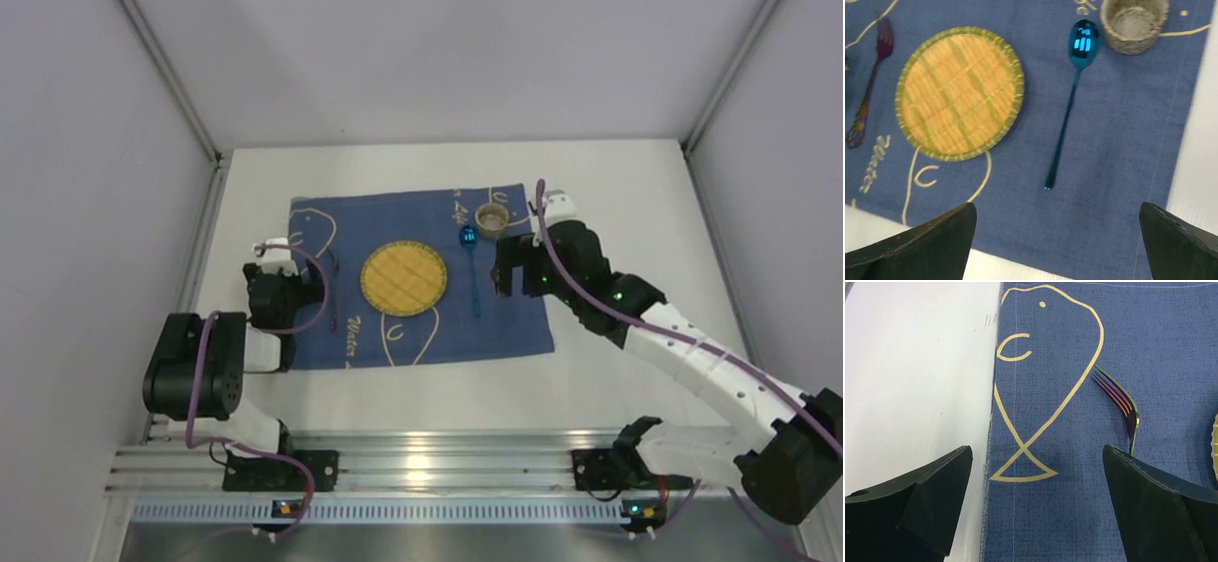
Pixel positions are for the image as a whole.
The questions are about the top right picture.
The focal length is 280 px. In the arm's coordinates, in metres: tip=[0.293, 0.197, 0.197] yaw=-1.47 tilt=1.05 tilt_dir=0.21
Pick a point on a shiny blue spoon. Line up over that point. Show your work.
Shiny blue spoon: pixel (1066, 116)
Where the gripper would land: (1087, 214)
Error right in the image ≈ -0.025 m
Error up in the image ≈ 0.119 m
Image right, in the arm's axes = (cos(yaw), sin(yaw)) = (cos(-1.47), sin(-1.47)) = (0.101, -0.995)
Image up, in the arm's axes = (-sin(yaw), cos(yaw)) = (0.995, 0.101)
Move = error right · image right + error up · image up = -0.025 · (0.101, -0.995) + 0.119 · (0.995, 0.101) = (0.116, 0.037) m
New position = tip + move = (0.293, 0.197) + (0.116, 0.037) = (0.409, 0.234) m
Distance to move = √(0.116² + 0.037²) = 0.122 m
Lined up before the move (within 0.02 m)? 0.122 ≥ 0.02, so no
